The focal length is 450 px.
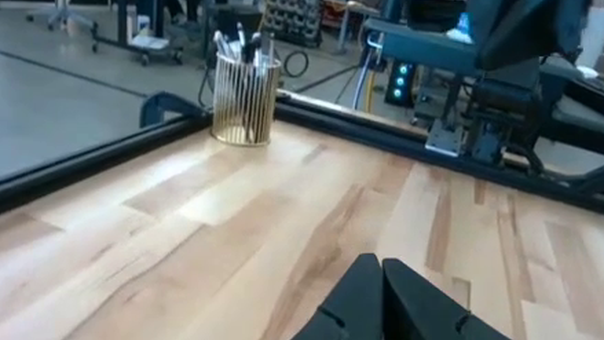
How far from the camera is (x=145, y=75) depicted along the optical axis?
12.703 feet

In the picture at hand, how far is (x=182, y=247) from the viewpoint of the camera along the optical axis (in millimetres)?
356

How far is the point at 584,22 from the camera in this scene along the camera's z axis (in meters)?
0.257

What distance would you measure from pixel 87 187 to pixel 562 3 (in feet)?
1.307

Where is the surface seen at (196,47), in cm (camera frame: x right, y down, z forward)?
(-94.6, -110.3, 422.7)

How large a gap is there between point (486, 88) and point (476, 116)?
0.134 ft

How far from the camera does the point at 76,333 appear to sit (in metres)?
0.262

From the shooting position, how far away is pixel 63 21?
15.070ft

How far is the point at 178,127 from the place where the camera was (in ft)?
1.830

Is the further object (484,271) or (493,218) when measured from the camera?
(493,218)

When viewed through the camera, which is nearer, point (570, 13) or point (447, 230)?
point (570, 13)

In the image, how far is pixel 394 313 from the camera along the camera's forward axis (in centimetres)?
8.3

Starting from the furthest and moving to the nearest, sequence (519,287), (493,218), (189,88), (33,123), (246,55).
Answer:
(189,88) > (33,123) > (246,55) > (493,218) > (519,287)

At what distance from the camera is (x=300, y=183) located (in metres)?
0.500

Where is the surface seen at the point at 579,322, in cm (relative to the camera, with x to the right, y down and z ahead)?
(23.0, 12.6, 33.9)

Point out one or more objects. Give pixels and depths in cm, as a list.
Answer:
- cup (245, 91): 56.0 cm

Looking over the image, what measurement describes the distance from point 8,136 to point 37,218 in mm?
2403

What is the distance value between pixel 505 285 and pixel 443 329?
14.00 inches
